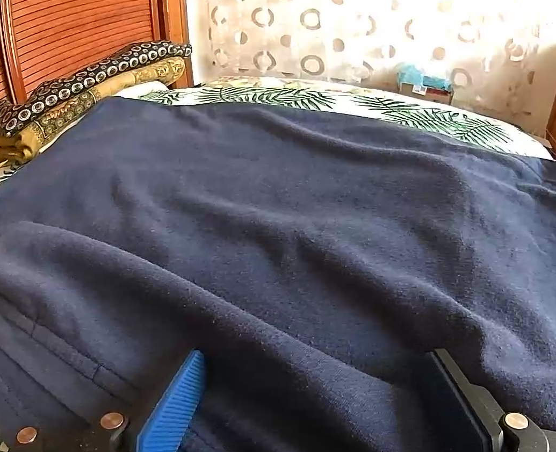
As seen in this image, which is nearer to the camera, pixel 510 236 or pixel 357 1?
pixel 510 236

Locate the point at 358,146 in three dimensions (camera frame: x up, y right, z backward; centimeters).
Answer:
(5.8, 5.6, -22.8)

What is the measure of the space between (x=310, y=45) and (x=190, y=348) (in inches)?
81.86

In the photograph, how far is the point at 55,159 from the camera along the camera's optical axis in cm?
26.1

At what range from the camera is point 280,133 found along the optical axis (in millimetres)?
264

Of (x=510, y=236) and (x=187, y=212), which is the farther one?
(x=187, y=212)

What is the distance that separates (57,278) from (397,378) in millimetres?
163

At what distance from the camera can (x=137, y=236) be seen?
0.578 feet

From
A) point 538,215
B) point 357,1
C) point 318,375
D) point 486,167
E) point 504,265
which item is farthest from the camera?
point 357,1

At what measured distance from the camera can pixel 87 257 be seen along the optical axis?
0.475ft

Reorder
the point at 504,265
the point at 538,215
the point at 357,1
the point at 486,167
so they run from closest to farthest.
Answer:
the point at 504,265 < the point at 538,215 < the point at 486,167 < the point at 357,1

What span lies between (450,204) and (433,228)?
2.5 centimetres

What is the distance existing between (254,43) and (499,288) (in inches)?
86.37

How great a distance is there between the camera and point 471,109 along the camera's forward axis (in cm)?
165.8

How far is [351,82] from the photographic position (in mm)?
1878

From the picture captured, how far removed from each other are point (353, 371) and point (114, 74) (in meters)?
0.429

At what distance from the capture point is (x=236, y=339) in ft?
0.358

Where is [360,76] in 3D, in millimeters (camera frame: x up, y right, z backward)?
(921, 474, -1838)

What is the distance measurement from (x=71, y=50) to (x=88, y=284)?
1.043 metres

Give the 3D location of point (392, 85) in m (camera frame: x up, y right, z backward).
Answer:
(0.865, 0.661, -1.791)

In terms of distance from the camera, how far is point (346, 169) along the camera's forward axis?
0.213 m

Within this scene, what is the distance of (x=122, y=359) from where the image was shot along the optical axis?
111 millimetres

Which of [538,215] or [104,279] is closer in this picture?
[104,279]
